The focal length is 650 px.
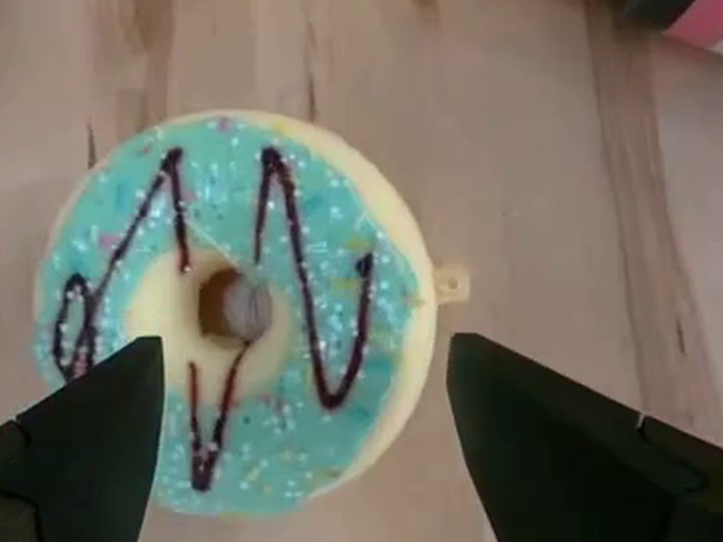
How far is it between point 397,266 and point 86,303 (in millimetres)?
60

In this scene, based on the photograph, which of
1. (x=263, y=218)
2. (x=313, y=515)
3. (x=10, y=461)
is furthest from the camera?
(x=313, y=515)

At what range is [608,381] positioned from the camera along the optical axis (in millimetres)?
149

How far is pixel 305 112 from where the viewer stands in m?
0.154

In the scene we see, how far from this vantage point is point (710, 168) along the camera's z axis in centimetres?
15.2

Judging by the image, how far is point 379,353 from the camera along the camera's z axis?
11.9 cm

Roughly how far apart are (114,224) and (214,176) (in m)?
0.022

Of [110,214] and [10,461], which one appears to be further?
[110,214]

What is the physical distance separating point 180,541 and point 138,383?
0.262 ft

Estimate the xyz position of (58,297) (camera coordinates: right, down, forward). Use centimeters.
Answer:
(-6.0, 0.5, 12.2)

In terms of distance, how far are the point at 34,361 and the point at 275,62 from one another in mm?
94

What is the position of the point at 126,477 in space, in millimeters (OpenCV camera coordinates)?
(-30, 26, 80)

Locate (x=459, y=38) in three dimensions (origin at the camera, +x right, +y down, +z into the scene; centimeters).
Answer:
(2.2, -5.4, 15.5)

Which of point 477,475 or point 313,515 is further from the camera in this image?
point 313,515

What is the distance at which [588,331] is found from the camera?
14.9 cm

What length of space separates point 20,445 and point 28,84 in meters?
0.124

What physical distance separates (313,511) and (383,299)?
0.058 m

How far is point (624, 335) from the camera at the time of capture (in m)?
0.149

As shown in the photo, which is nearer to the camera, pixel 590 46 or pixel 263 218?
pixel 263 218

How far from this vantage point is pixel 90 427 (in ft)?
0.226

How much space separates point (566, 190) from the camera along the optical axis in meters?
0.152

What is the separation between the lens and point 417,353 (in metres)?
0.121

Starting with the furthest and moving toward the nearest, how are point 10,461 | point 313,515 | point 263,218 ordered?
point 313,515 → point 263,218 → point 10,461
